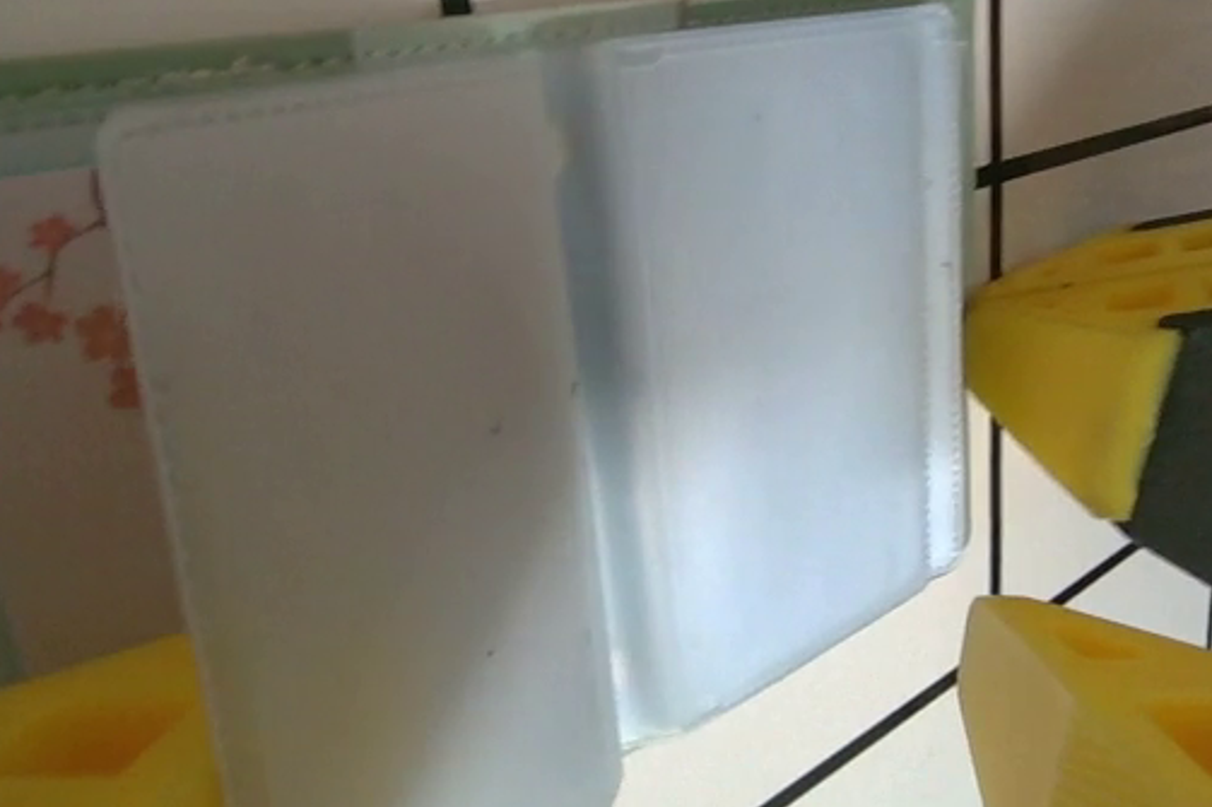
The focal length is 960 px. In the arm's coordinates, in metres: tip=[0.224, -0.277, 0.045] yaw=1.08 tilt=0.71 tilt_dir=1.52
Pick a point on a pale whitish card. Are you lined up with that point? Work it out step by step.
Pale whitish card: at (8, 263)
Going straight down, the gripper lands at: (511, 532)
Offset right in the picture ≈ -0.049 m
Offset up in the picture ≈ 0.038 m
Picture right, in the arm's axes = (cos(yaw), sin(yaw)) = (cos(1.08), sin(1.08)) = (0.471, 0.882)
Picture up, in the arm's axes = (-sin(yaw), cos(yaw)) = (-0.882, 0.471)
Move = offset right × picture right + offset up × picture up = -0.049 × (0.471, 0.882) + 0.038 × (-0.882, 0.471) = (-0.057, -0.025) m
New position = tip + move = (0.224, -0.277) + (-0.057, -0.025) = (0.167, -0.302) m
Distance to move = √((-0.057)² + (-0.025)²) = 0.062 m
Lined up (within 0.02 m)? 0.062 ≥ 0.02, so no
